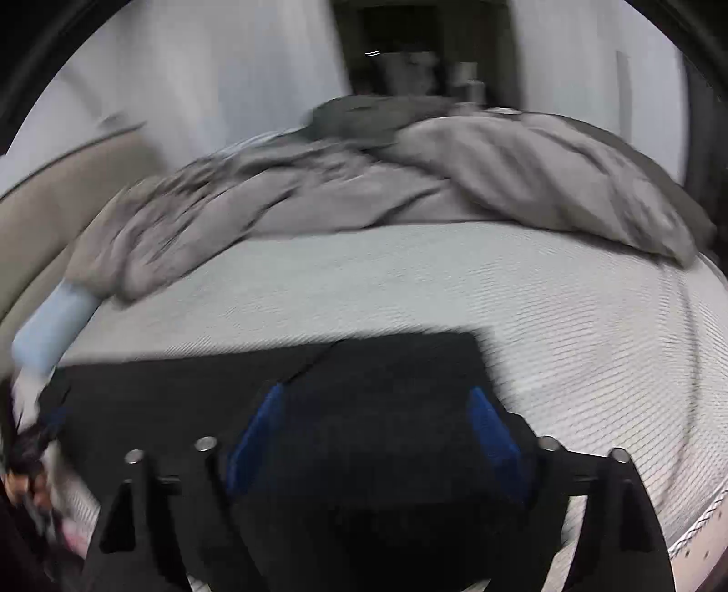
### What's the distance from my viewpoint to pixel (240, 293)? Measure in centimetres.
47.7 cm

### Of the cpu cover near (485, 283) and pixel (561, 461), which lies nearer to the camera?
no cpu cover in this image

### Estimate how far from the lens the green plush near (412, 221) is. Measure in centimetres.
green plush not found

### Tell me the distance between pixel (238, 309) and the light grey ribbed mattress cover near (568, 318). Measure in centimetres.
48.8 cm

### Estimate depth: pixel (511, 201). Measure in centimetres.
40.2 cm

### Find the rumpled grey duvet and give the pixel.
(409, 182)

